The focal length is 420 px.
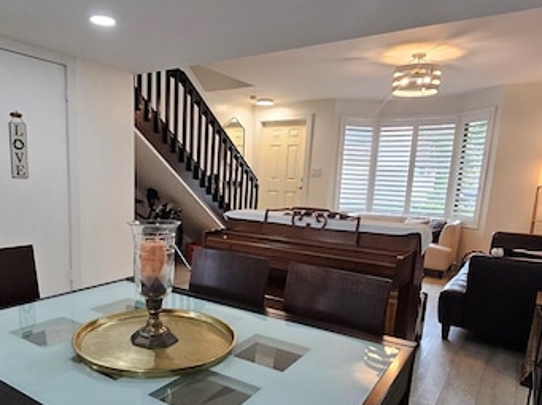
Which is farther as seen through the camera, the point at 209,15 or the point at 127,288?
the point at 209,15

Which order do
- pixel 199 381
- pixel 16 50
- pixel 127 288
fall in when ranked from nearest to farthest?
pixel 199 381 → pixel 127 288 → pixel 16 50

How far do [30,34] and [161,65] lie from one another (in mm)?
1069

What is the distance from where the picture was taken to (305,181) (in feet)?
23.6

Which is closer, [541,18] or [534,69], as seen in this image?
[541,18]

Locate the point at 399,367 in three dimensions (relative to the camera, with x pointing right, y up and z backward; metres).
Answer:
(0.37, -0.49, -1.21)

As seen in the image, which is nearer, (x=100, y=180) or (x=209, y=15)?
(x=209, y=15)

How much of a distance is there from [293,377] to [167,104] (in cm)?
436

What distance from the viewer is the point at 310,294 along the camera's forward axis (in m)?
1.74

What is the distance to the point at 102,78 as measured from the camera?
12.2 ft

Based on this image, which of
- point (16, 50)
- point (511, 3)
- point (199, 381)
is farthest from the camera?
point (16, 50)

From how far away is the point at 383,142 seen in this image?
7037mm

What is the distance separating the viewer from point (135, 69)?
3834 millimetres

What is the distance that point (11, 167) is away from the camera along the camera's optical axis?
3035mm

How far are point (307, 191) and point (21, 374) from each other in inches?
250

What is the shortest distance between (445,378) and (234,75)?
4.18 m

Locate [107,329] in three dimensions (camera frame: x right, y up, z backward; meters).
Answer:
(-0.58, -0.45, -1.36)

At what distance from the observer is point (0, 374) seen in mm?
999

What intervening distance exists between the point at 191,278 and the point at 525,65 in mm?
4615

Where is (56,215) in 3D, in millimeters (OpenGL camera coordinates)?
(-1854, -117, -3381)

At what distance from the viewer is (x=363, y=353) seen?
130 centimetres

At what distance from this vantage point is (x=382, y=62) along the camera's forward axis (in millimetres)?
4863

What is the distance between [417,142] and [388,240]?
4.15 metres
